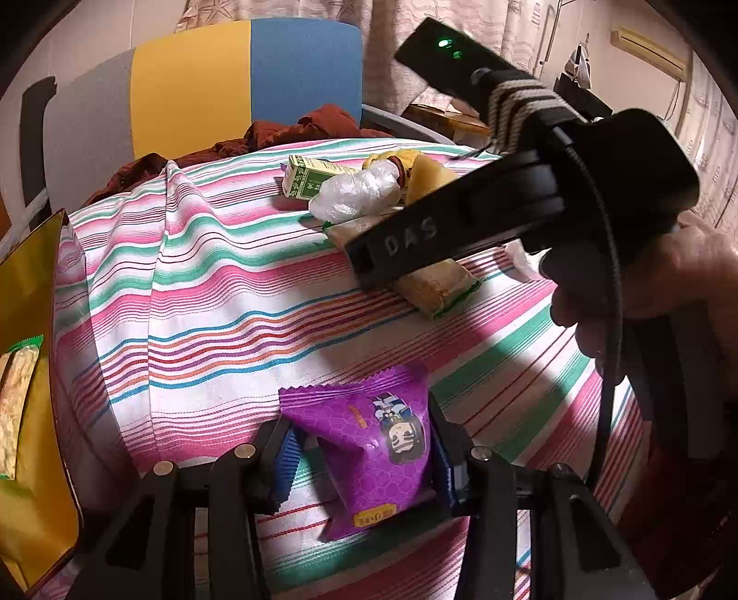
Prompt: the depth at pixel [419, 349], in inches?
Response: 6.0in

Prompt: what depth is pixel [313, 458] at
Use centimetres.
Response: 10.6cm

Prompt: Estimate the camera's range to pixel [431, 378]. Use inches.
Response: 5.5in

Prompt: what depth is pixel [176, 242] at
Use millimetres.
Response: 178mm

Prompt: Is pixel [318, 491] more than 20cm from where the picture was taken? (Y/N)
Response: N

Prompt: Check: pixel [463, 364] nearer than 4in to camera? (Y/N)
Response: N

